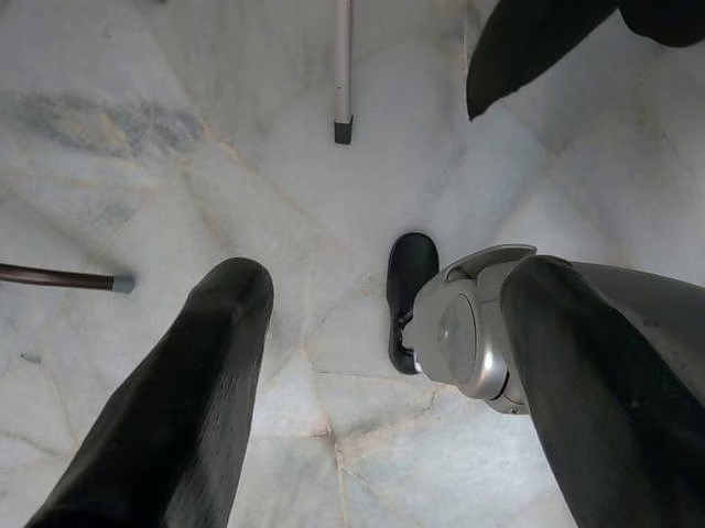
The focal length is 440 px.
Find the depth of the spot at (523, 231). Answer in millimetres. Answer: About 622 millimetres.
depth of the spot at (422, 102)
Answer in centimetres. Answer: The camera is 61.0 centimetres from the spot at (422, 102).
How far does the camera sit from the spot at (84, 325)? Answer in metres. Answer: 0.647 metres or so.
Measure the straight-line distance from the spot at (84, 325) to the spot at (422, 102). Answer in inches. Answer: Just about 23.3 inches.
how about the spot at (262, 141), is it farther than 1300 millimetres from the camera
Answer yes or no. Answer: No.
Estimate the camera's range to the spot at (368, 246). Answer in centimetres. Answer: It's about 62.6 centimetres away.
